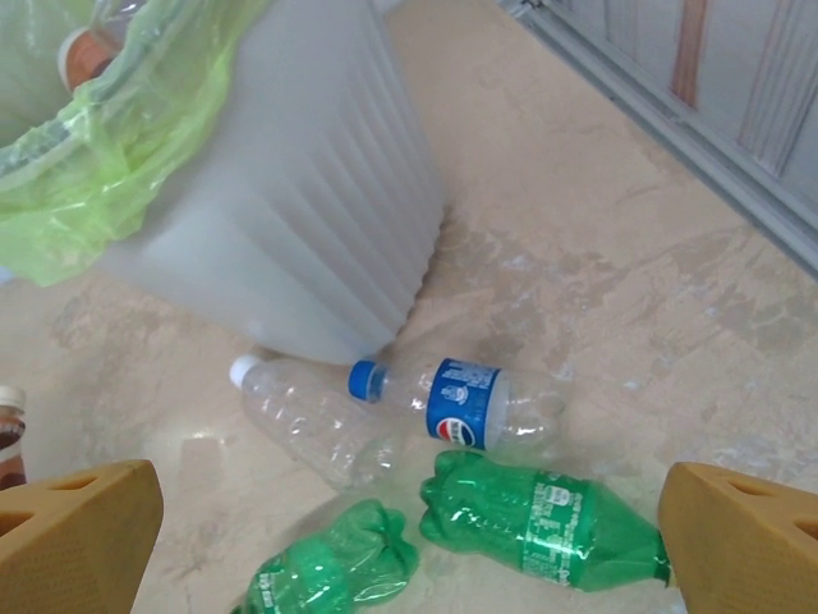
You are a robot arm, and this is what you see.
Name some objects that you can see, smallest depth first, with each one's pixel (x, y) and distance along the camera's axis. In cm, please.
1. green plastic bag: [78, 182]; 16.3 cm
2. white trash bin: [307, 224]; 26.8 cm
3. green plastic bottle: [563, 530]; 27.4 cm
4. green plastic bottle: [363, 558]; 30.9 cm
5. clear plastic bottle: [468, 404]; 32.7 cm
6. clear plastic bottle: [329, 431]; 36.0 cm

